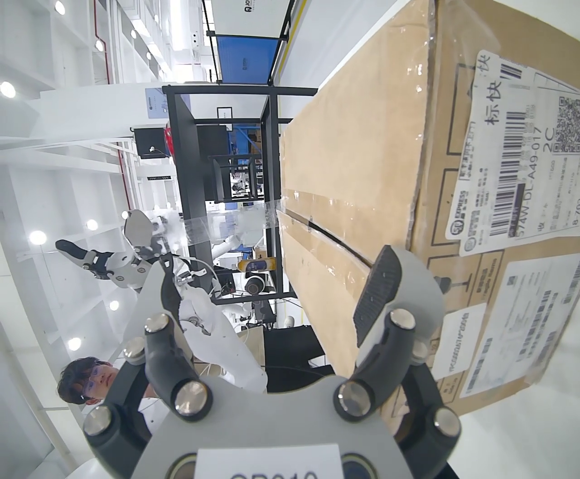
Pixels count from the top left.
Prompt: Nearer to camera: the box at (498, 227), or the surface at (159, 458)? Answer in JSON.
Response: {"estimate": "surface at (159, 458)"}

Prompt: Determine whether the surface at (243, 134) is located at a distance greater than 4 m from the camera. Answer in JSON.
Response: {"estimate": false}

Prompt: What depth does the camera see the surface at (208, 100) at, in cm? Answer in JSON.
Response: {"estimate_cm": 323.7}

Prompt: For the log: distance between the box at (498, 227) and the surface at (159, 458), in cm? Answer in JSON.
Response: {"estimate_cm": 15.4}

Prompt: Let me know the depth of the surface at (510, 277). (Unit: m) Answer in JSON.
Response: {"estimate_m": 0.113}

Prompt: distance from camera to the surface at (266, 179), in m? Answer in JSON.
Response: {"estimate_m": 1.031}

